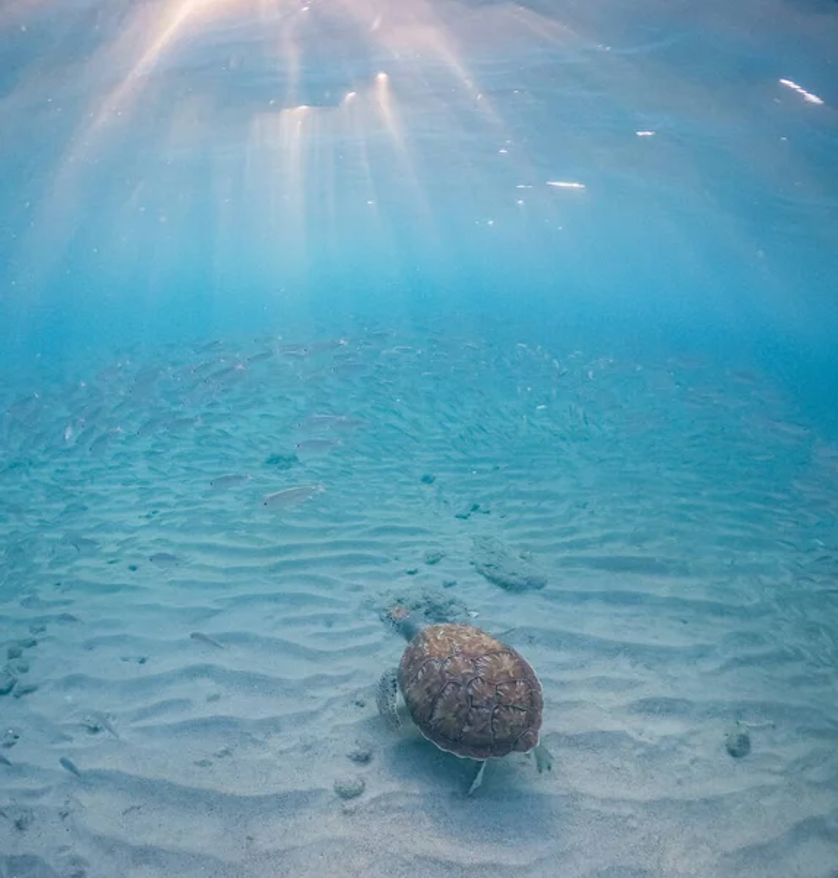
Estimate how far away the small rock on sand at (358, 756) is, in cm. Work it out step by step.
Endpoints: (347, 756), (373, 756)
Physical span ≈ 21.3 cm
Span in pixels = 373 - 347 = 26 px
Focal length ≈ 550 px
Depth = focal length × physical span / span in pixels = 550 × 21.3 / 26 = 450.6 cm
